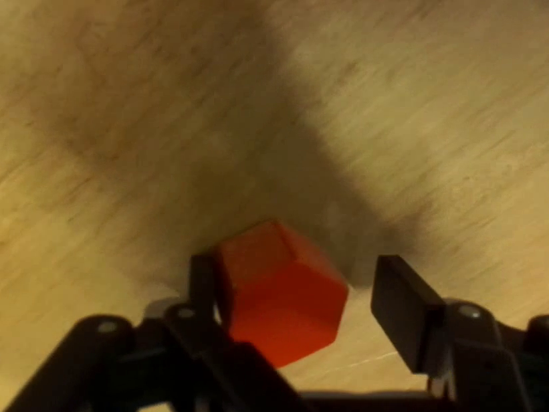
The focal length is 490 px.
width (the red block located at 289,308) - 3.5 centimeters.
